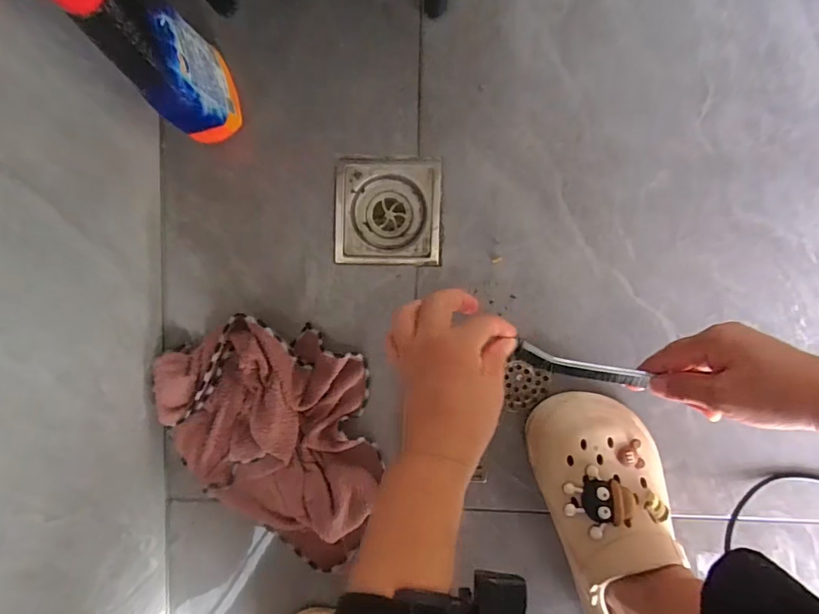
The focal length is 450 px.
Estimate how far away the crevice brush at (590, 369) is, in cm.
35.5
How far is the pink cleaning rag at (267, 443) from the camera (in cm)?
41.6
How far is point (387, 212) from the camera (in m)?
0.42
